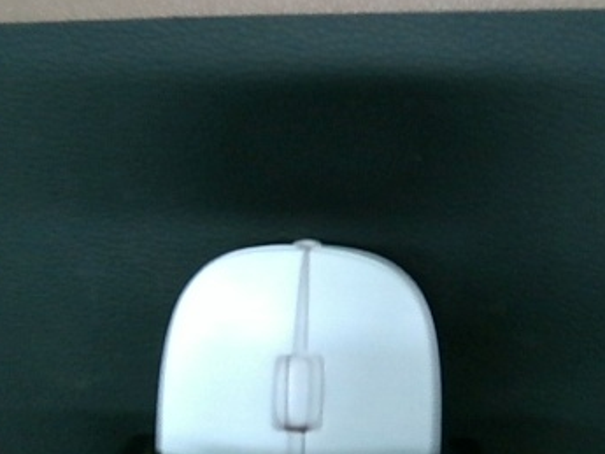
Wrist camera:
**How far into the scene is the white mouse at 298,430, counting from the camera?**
14.0 centimeters

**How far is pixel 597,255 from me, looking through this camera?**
14.3 centimeters

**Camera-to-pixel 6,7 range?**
14.1 centimeters

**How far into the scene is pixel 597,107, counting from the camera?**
13.5 centimeters

